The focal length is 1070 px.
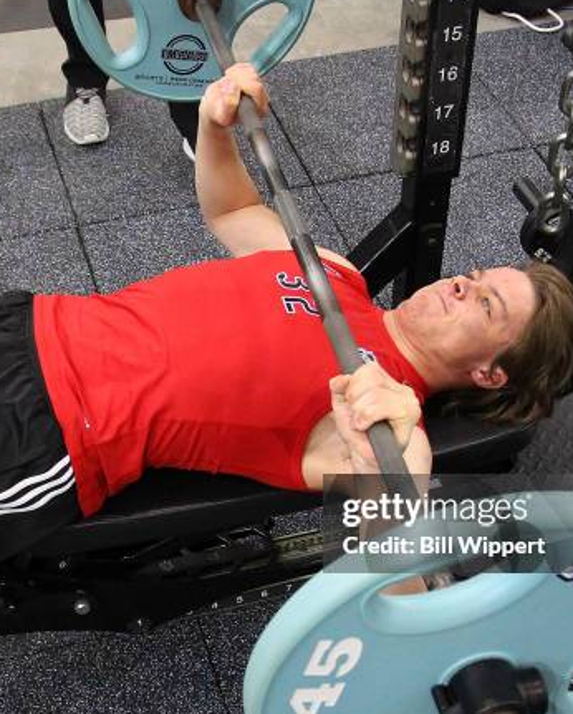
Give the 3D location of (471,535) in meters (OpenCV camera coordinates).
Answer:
(0.19, 0.19, 1.12)

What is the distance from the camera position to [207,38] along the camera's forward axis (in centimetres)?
208

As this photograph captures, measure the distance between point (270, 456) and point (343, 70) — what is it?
6.93 ft

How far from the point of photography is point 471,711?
117 cm

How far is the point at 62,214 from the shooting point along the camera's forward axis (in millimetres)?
2946

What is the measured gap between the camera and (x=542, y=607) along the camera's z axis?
1.18 metres

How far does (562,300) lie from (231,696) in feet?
3.06

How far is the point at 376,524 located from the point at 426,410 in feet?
2.10

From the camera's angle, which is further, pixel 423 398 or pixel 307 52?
pixel 307 52

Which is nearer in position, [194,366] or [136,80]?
[194,366]

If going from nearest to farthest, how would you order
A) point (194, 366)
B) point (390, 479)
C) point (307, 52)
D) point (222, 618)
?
point (390, 479), point (194, 366), point (222, 618), point (307, 52)

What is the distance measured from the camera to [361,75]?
3448mm

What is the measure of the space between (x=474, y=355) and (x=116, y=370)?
0.58 m

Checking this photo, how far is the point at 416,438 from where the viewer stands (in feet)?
5.05

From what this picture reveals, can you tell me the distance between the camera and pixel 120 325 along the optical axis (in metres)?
1.75

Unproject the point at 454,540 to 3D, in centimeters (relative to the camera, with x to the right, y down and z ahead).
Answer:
(17, 19, 110)

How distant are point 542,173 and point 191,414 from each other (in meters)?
1.79

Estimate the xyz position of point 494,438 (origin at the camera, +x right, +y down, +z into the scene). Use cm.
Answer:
(34, 13, 176)

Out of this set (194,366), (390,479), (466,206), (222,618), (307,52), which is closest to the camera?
(390,479)

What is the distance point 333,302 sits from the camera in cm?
148

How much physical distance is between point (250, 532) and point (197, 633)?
241mm

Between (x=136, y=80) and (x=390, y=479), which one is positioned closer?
(x=390, y=479)

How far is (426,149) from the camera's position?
214 centimetres
